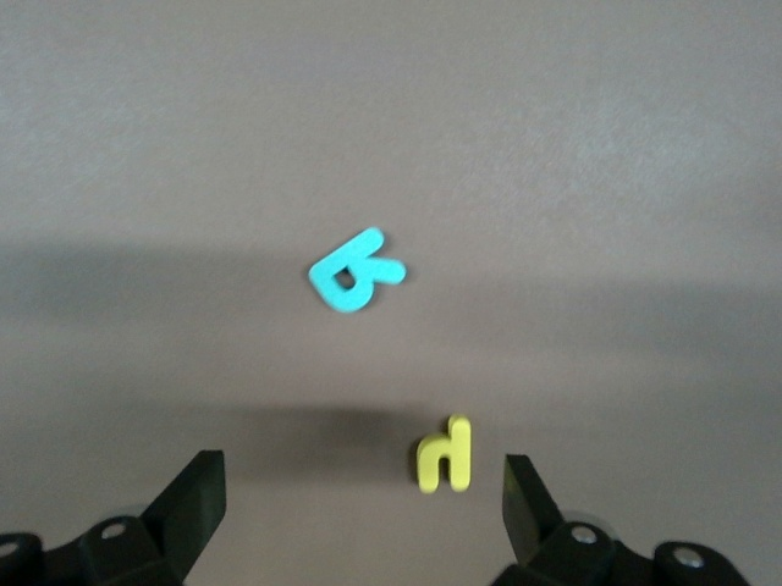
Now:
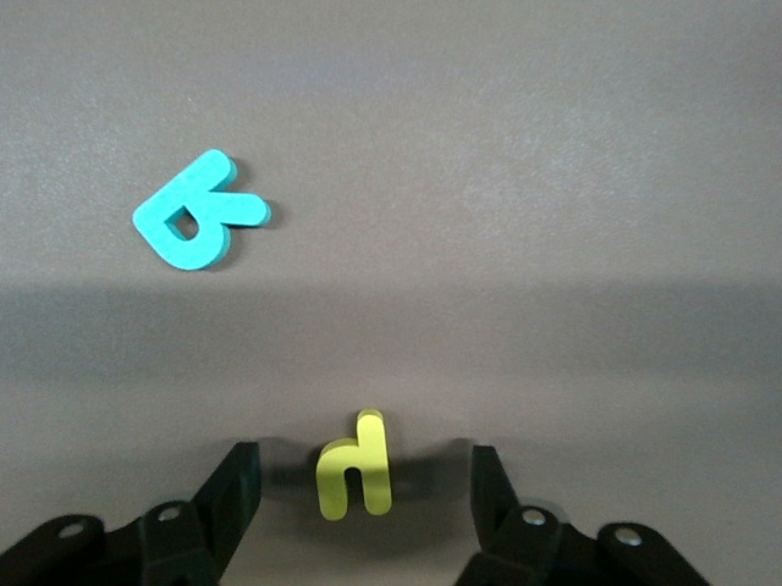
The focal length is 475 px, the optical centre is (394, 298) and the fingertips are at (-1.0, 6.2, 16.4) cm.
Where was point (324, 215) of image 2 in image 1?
[442, 277]
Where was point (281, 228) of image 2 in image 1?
[411, 284]
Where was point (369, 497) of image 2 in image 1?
[455, 478]
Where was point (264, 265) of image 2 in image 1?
[397, 310]
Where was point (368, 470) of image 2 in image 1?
[455, 459]
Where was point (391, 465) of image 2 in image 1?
[472, 457]
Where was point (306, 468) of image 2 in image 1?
[408, 454]
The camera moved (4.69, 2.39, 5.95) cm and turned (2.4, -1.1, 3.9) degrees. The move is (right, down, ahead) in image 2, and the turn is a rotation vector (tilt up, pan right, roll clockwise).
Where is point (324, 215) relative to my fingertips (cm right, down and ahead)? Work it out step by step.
In image 1: (442, 277)
Lens distortion: small
With the camera's turn undone = (442, 277) rotated by (-2.4, 1.1, -3.9) degrees = (450, 293)
Disparity in x = 450 - 324 = 126 px
Pixels from centre = 450 - 394 = 56 px
Depth = (focal length * move right - pixels from centre * move ahead) / disparity = (475 * 4.69 - 56 * 5.95) / 126 = (2227.75 - 333.2) / 126 = 1894.55 / 126 = 15.0 cm
Right of the camera = (x - centre x) * depth / focal length = (324 - 394) * 15.0 / 475 = -2.2 cm
Down from the camera = (y - centre y) * depth / focal length = (215 - 298) * 15.0 / 475 = -2.6 cm
Offset = (right, down, depth) - fingertips = (-2.2, -2.6, 15.0) - (-1.0, 6.2, 16.4) = (-1.2, -8.8, -1.4) cm
Between the fingers? no
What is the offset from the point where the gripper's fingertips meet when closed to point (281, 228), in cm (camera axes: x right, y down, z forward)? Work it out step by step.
In image 1: (411, 284)
Lens distortion: small
With the camera's turn undone = (411, 284) rotated by (-2.4, 1.1, -3.9) degrees = (420, 302)
Disparity in x = 420 - 281 = 139 px
Pixels from centre = 420 - 394 = 26 px
Depth = (focal length * move right - pixels from centre * move ahead) / disparity = (475 * 4.69 - 26 * 5.95) / 139 = (2227.75 - 154.7) / 139 = 2073.05 / 139 = 14.9 cm
Right of the camera = (x - centre x) * depth / focal length = (281 - 394) * 14.9 / 475 = -3.5 cm
Down from the camera = (y - centre y) * depth / focal length = (228 - 298) * 14.9 / 475 = -2.2 cm
Offset = (right, down, depth) - fingertips = (-3.5, -2.2, 14.9) - (-1.0, 6.2, 16.4) = (-2.5, -8.4, -1.5) cm
Between the fingers? no
